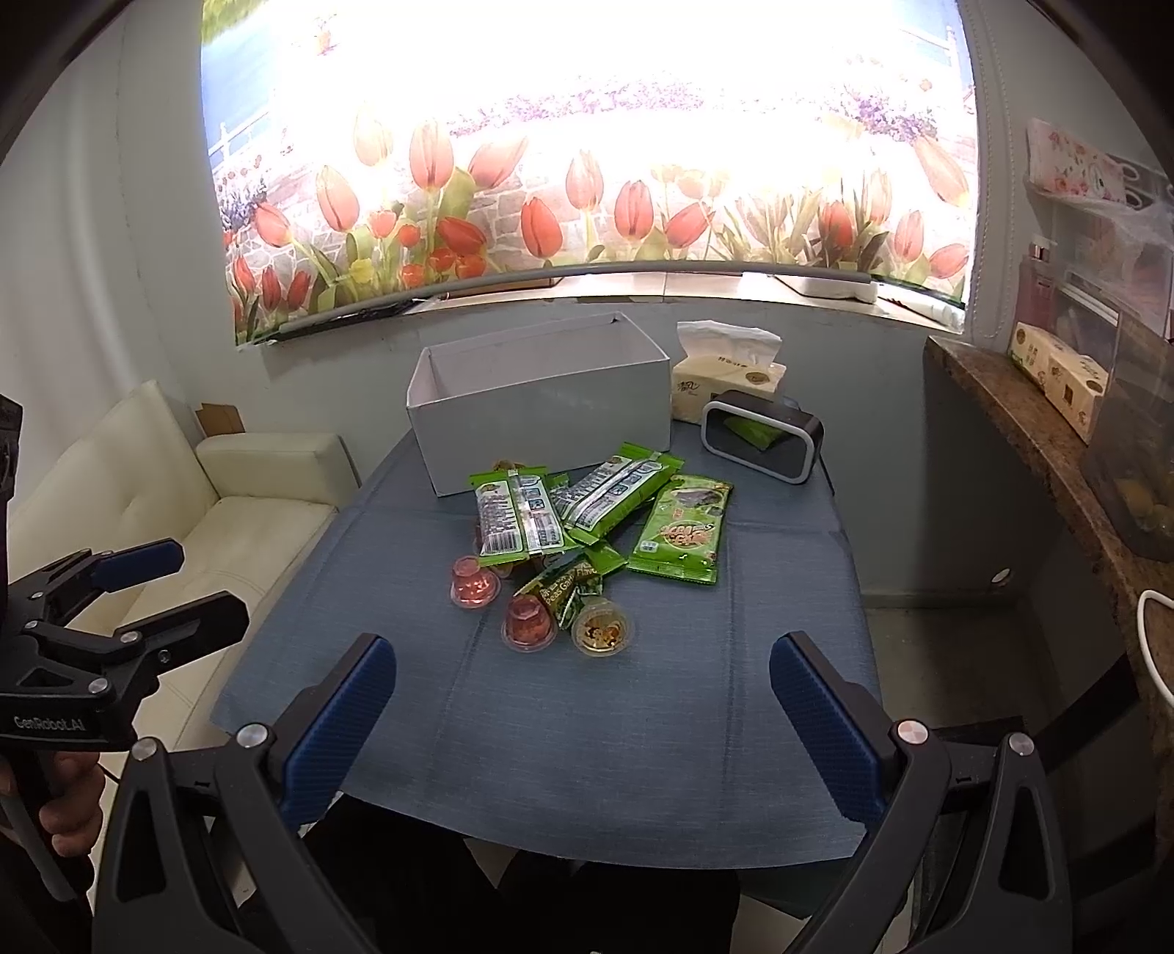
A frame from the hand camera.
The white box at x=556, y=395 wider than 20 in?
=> No
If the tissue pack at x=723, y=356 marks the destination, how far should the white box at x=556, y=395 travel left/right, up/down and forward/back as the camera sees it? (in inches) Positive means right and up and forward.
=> 8.2, 2.9, 2.6
